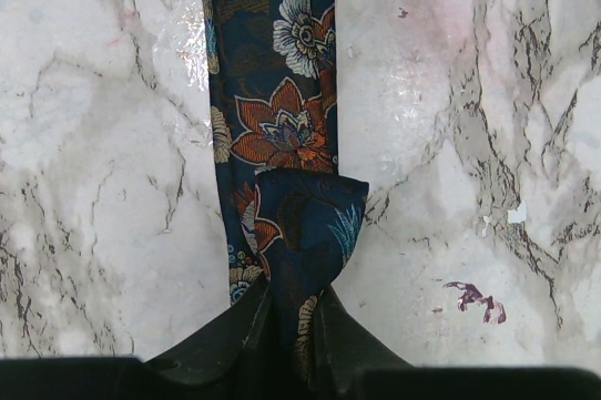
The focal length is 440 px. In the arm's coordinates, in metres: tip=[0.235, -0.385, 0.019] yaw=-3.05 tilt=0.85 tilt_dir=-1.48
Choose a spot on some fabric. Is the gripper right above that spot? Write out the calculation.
Fabric: at (292, 215)
Going straight down, the gripper lands at: (294, 289)
Offset right in the picture ≈ 0.000 m
Offset up in the picture ≈ 0.025 m
Picture right, in the arm's axes = (cos(yaw), sin(yaw)) = (cos(-3.05), sin(-3.05)) = (-0.996, -0.091)
Picture up, in the arm's axes = (-sin(yaw), cos(yaw)) = (0.091, -0.996)
Move = offset right × picture right + offset up × picture up = 0.000 × (-0.996, -0.091) + 0.025 × (0.091, -0.996) = (0.002, -0.025) m
Target = tip + move = (0.235, -0.385) + (0.002, -0.025) = (0.237, -0.410) m
Distance to move = √(0.002² + (-0.025)²) = 0.025 m
Lined up (within 0.02 m)? 0.025 ≥ 0.02, so no
